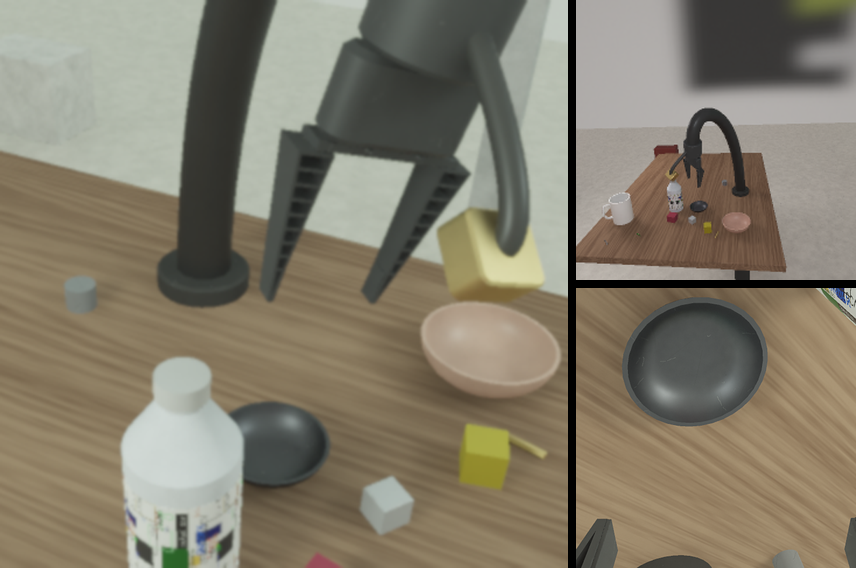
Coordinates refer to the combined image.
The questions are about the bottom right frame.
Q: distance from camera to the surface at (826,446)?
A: The depth is 34.6 cm.
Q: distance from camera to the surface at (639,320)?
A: The depth is 24.8 cm.
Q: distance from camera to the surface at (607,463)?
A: The depth is 30.7 cm.
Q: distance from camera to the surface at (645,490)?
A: The depth is 33.2 cm.
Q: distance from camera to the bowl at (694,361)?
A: The depth is 26.7 cm.
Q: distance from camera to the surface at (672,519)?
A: The depth is 35.9 cm.
